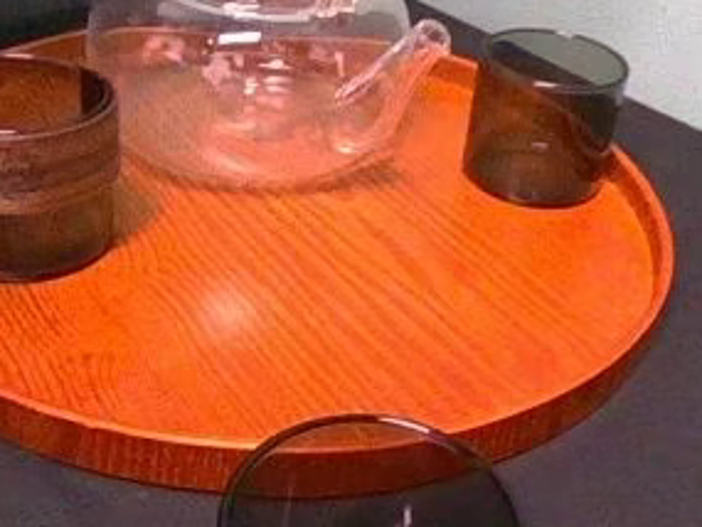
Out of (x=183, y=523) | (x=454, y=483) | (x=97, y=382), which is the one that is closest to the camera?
(x=454, y=483)

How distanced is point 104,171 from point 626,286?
0.206m

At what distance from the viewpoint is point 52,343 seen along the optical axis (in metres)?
0.327

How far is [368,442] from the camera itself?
0.771 feet

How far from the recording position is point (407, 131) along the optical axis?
0.490m

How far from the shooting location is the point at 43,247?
0.344 metres

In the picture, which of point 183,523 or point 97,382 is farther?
point 97,382

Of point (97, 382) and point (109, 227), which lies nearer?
point (97, 382)

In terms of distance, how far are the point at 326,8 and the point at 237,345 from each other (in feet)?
0.474

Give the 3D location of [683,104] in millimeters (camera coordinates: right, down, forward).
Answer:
(196, -93, 563)

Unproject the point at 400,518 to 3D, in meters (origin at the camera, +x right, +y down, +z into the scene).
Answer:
(0.013, 0.066, 0.245)

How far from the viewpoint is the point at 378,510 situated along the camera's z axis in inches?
9.69

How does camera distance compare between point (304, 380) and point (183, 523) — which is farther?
point (304, 380)

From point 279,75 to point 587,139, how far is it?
134 millimetres

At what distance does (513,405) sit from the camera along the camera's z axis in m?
0.321

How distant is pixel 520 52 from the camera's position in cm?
44.0

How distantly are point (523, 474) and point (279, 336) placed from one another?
9.9cm

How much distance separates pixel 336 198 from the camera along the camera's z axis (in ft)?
1.405

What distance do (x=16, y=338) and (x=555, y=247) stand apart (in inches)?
8.53

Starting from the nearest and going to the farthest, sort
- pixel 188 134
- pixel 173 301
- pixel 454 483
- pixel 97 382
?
pixel 454 483, pixel 97 382, pixel 173 301, pixel 188 134

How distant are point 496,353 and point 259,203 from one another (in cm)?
12.9

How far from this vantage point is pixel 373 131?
1.348 feet

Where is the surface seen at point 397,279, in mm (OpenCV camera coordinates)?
(19, 7, 379)
